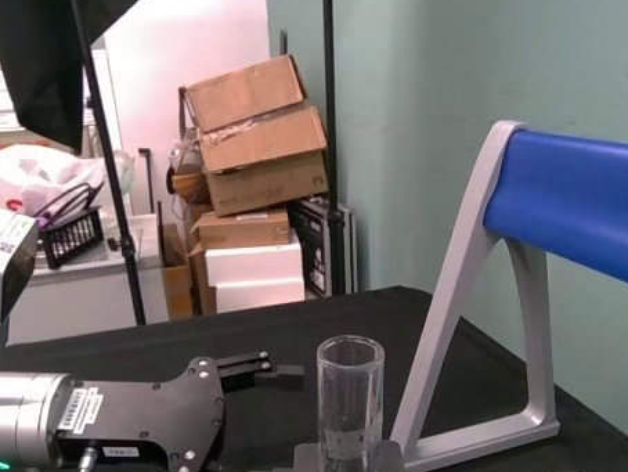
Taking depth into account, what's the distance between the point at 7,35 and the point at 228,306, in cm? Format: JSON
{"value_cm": 100.9}
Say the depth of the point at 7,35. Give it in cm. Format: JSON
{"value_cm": 97.2}
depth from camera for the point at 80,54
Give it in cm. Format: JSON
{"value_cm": 110.8}
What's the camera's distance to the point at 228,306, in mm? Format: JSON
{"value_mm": 1753}
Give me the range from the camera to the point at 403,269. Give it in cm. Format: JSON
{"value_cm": 149.1}
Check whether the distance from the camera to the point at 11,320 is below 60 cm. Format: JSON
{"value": false}
